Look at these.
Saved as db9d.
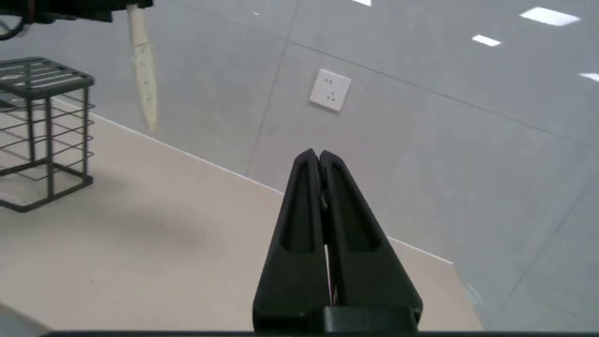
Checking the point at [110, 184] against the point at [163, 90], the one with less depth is the point at [110, 184].
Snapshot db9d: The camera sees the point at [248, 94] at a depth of eighty-five centimetres.
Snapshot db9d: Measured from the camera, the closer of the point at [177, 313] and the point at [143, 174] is the point at [177, 313].
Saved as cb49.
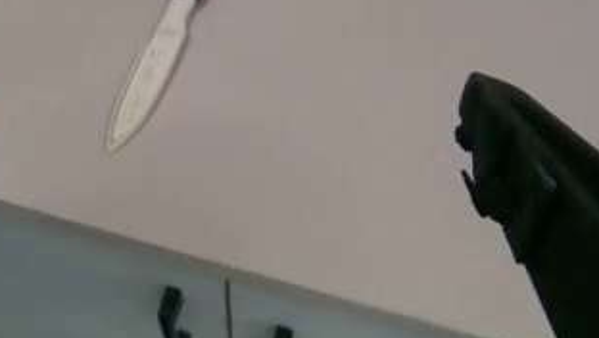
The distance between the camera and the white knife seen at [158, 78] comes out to forty-two centimetres.
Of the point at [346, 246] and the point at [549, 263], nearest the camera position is the point at [549, 263].
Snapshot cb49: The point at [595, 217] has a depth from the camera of nine centimetres.
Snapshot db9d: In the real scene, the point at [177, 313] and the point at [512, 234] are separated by eighty-three centimetres, point to point.
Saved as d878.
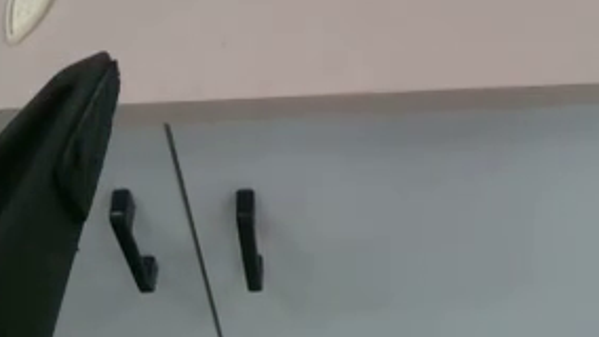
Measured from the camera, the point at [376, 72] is thirty-nine centimetres away.
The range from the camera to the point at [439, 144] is forty-three centimetres.
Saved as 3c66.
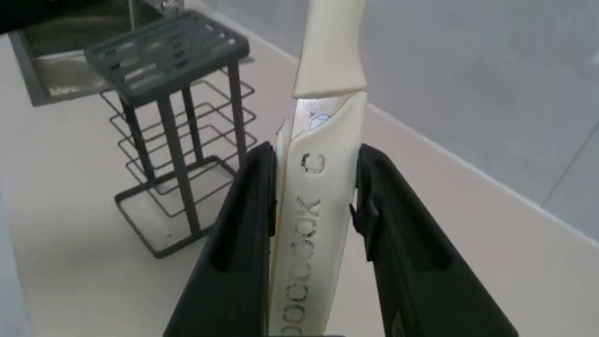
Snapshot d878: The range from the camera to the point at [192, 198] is forty-seven centimetres.
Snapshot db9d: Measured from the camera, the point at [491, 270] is eighty-five centimetres away.
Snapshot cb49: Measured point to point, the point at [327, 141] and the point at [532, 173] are thirty-one centimetres apart.
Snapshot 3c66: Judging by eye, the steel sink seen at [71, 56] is seventy-three centimetres from the camera.
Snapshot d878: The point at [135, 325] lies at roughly sixty-two centimetres from the camera.
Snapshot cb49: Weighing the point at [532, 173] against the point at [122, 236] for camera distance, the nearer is the point at [532, 173].
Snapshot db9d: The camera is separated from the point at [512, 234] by eighty centimetres.
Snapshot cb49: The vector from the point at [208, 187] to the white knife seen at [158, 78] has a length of nine centimetres.
